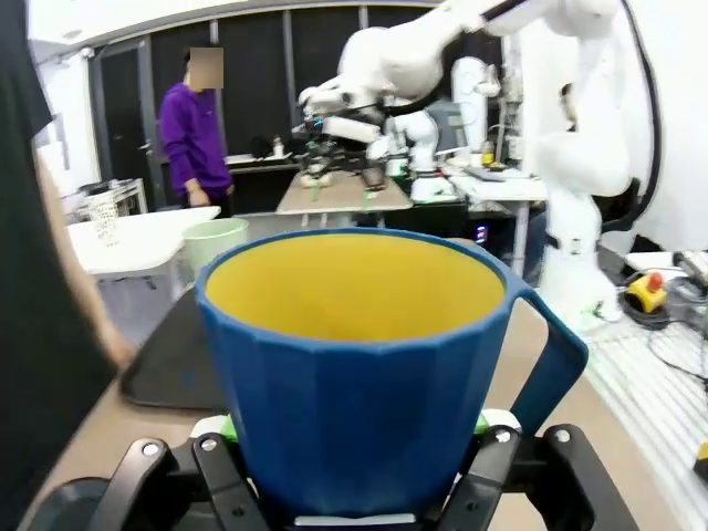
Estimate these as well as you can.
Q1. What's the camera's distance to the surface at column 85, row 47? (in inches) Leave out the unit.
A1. 142.4

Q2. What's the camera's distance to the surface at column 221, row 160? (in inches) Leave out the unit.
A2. 85.4

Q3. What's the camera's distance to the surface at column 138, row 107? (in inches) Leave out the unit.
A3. 167.4

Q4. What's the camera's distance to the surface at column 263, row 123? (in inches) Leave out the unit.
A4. 176.2

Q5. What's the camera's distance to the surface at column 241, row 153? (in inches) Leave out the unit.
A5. 181.4

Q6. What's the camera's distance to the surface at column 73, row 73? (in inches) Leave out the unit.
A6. 141.5

